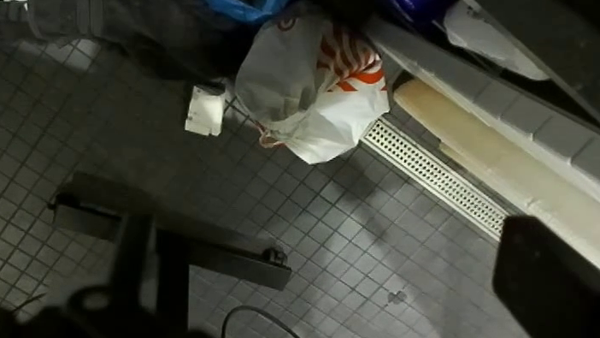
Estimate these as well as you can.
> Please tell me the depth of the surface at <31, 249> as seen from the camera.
1.57 meters
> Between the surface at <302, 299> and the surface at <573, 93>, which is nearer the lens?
The surface at <573, 93>
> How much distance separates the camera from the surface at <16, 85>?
1.41 meters
